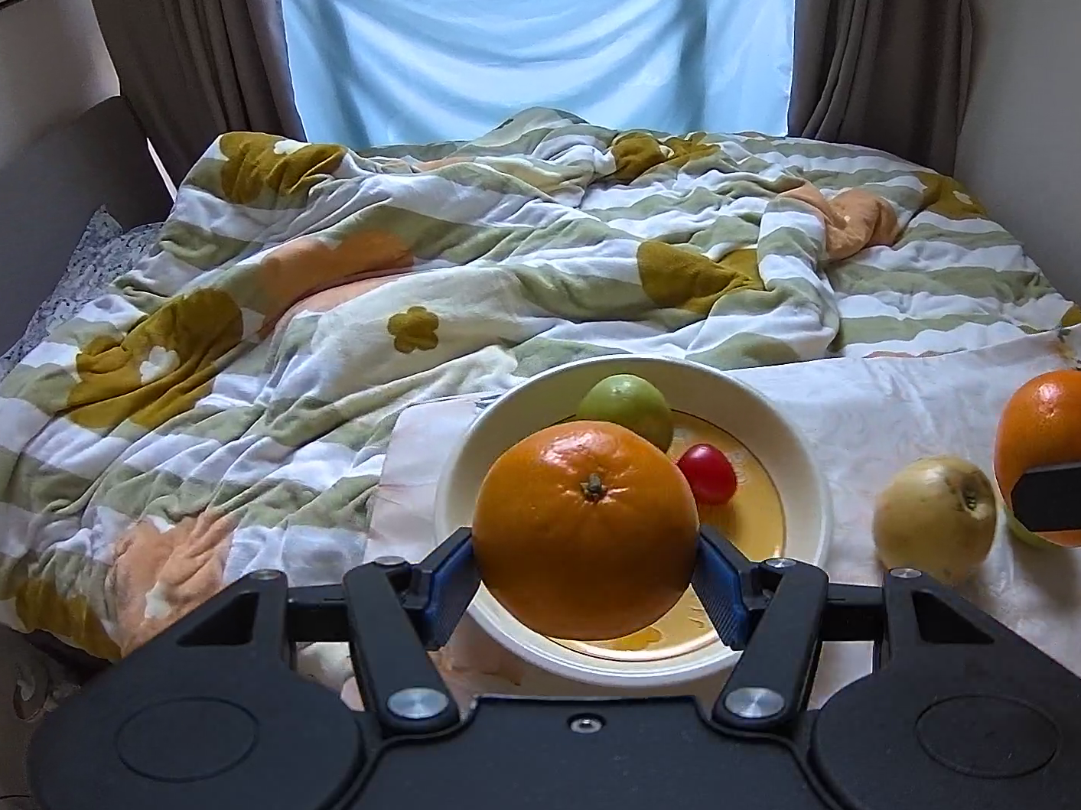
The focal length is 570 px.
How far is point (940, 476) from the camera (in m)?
0.235
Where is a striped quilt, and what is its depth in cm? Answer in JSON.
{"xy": [196, 431], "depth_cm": 61.5}
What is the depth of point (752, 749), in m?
0.054
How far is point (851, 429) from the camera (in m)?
0.331
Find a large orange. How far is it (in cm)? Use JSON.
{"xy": [583, 528], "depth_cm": 11.4}
